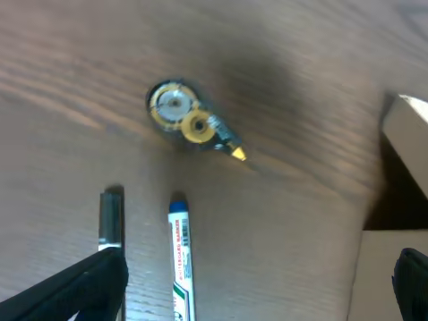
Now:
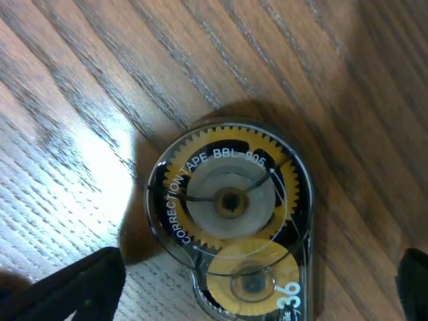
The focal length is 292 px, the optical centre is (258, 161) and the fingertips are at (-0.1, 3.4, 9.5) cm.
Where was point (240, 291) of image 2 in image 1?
[194, 129]
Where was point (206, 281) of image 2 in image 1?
[181, 130]
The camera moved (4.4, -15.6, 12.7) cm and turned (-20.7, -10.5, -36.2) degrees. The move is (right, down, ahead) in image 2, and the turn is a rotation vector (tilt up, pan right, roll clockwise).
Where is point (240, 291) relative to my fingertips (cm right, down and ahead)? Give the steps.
Same point in image 1: (194, 129)
Lens distortion: small
With the camera's turn undone = (194, 129) rotated by (20.7, 10.5, 36.2) degrees = (311, 1)
Shift in y = 1 - 291 = -290 px
Pixels from centre = 1 - 161 = -160 px
Depth = (focal length · move down - pixels from centre · move ahead) / shift = (292 · (-15.6) - (-160) · 12.7) / (-290) = (-4555.2 - (-2032)) / (-290) = -2523.2 / (-290) = 8.7 cm
Right of the camera = (x - centre x) · depth / focal length = (240 - 258) · 8.7 / 292 = -0.5 cm
Down from the camera = (y - centre y) · depth / focal length = (291 - 161) · 8.7 / 292 = 3.9 cm
From the fingertips = (right, down, depth) - fingertips = (-0.5, 3.9, 8.7) - (-0.1, 3.4, 9.5) = (-0.4, 0.5, -0.8) cm
Would closing now pinch that exact spot? yes
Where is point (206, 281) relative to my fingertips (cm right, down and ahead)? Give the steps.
Same point in image 1: (181, 130)
Lens distortion: small
With the camera's turn undone = (181, 130) rotated by (20.7, 10.5, 36.2) degrees = (298, -6)
Shift in y = -6 - 281 = -287 px
Pixels from centre = -6 - 161 = -167 px
Depth = (focal length · move down - pixels from centre · move ahead) / shift = (292 · (-15.6) - (-167) · 12.7) / (-287) = (-4555.2 - (-2120.9)) / (-287) = -2434.3 / (-287) = 8.5 cm
Right of the camera = (x - centre x) · depth / focal length = (206 - 258) · 8.5 / 292 = -1.5 cm
Down from the camera = (y - centre y) · depth / focal length = (281 - 161) · 8.5 / 292 = 3.5 cm
From the fingertips = (right, down, depth) - fingertips = (-1.5, 3.5, 8.5) - (-0.1, 3.4, 9.5) = (-1.4, 0.1, -1.0) cm
Would closing now pinch that exact spot? yes
